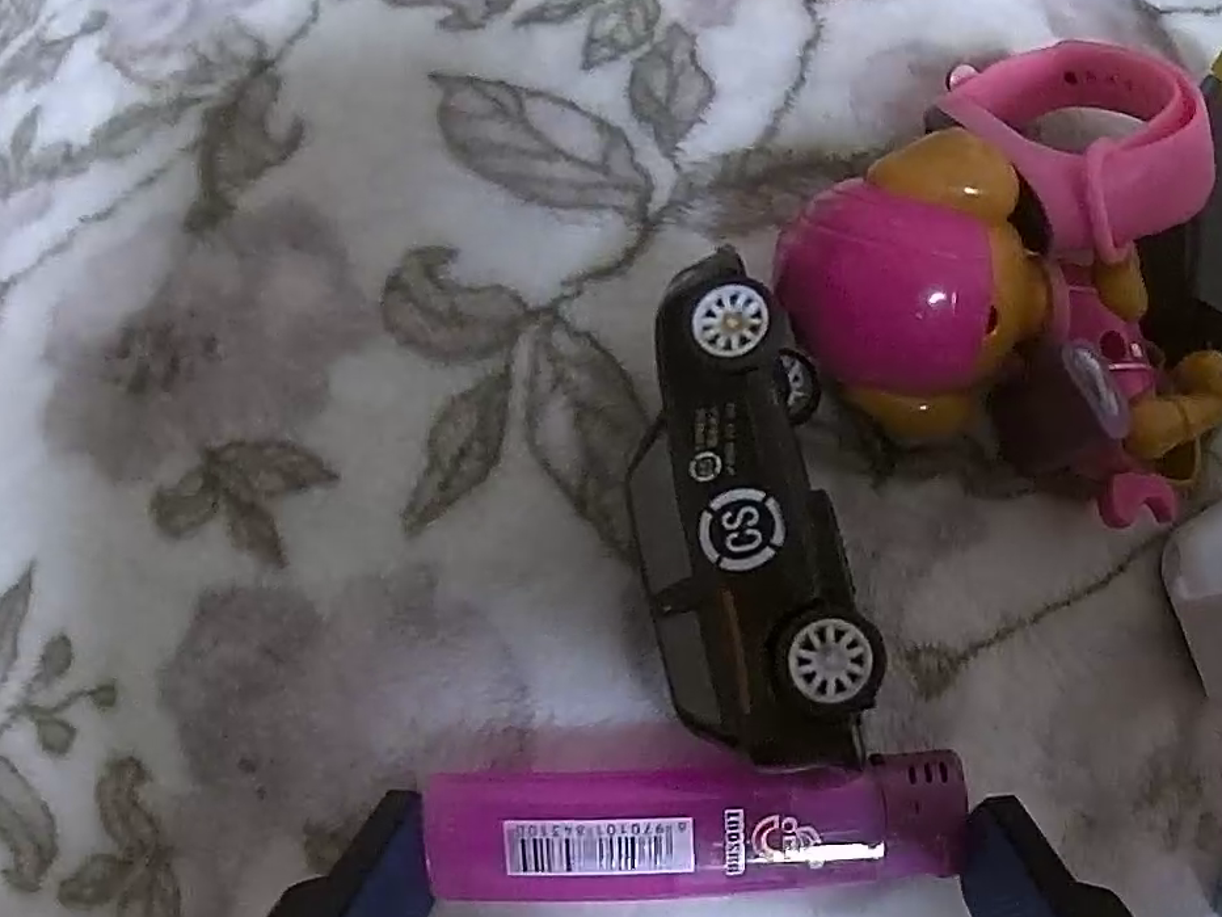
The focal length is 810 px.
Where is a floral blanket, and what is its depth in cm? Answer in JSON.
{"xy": [143, 323], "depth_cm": 12.3}
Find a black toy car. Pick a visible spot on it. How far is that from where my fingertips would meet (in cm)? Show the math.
Where the fingertips would meet: pixel (691, 790), depth ≈ 13.1 cm
Black toy car: pixel (770, 650), depth ≈ 9.3 cm
Ahead = object depth - fingertip depth = 9.3 - 13.1 = -3.8 cm
Right of the fingertips ≈ 0.9 cm
Down from the fingertips ≈ -2.7 cm
Distance = sqrt(ahead^2 + right^2 + down^2) = sqrt((-3.8)^2 + 0.9^2 + (-2.7)^2) = 4.7 cm
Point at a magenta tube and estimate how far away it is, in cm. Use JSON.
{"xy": [690, 827], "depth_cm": 10.7}
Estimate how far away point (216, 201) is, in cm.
12.7
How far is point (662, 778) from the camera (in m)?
0.110
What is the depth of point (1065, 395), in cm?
10.8
